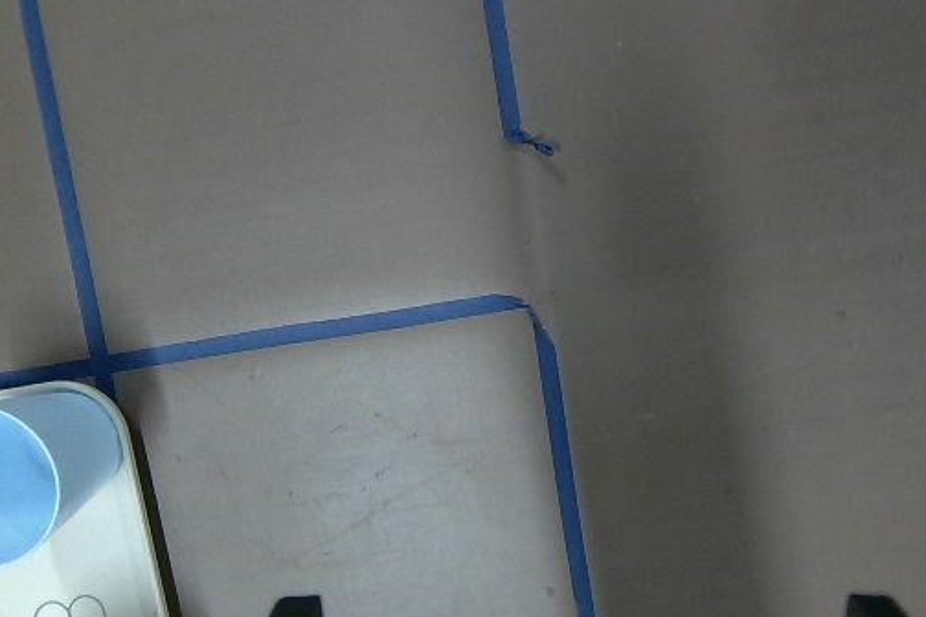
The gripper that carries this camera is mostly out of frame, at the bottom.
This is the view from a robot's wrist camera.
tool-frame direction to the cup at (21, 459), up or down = down
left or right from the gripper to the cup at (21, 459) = left
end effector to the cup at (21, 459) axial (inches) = 11.5
